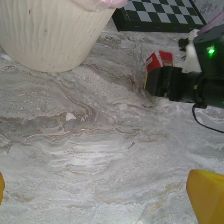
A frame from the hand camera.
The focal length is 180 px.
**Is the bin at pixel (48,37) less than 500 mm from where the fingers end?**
yes

